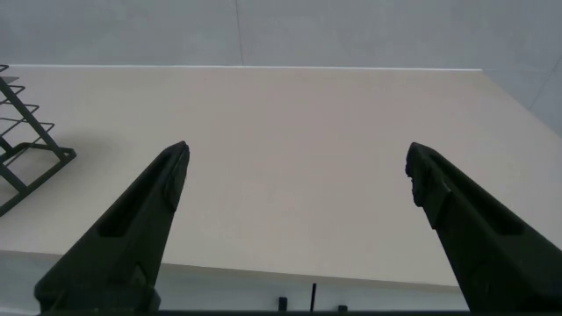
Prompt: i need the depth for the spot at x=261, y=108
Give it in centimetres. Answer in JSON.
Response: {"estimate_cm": 53.1}

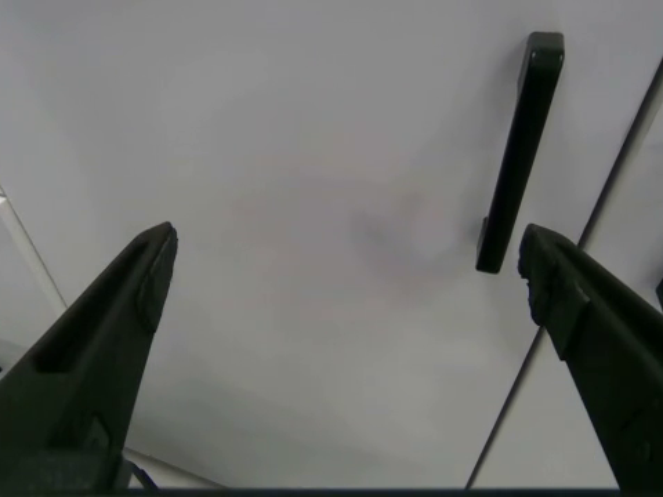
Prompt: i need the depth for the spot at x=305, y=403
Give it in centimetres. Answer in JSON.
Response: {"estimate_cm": 36.4}

